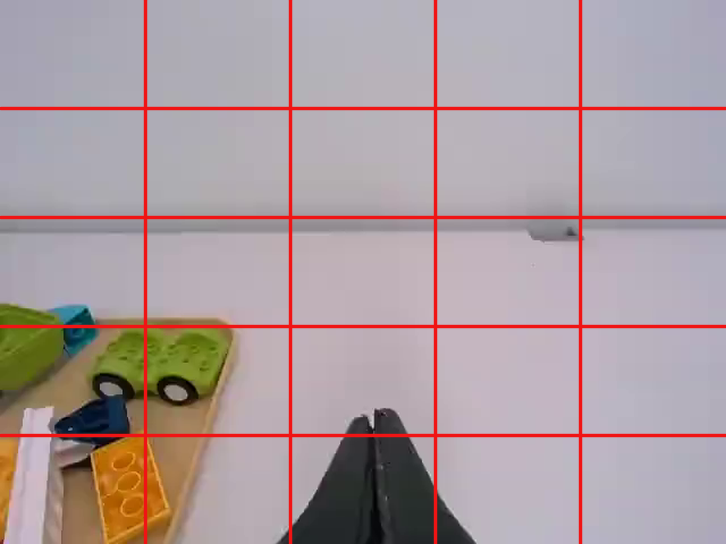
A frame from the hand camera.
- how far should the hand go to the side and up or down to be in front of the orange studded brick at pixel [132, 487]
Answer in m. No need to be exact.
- Left by 0.14 meters / down by 0.14 meters
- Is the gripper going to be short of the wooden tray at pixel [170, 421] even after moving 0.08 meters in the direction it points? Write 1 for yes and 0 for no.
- 1
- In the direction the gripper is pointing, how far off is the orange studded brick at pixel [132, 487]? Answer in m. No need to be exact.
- 0.10 meters
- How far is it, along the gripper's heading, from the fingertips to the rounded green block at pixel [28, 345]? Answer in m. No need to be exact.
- 0.19 meters
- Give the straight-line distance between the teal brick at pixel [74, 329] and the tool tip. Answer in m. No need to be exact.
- 0.37 meters
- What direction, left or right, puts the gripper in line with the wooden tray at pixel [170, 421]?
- Left
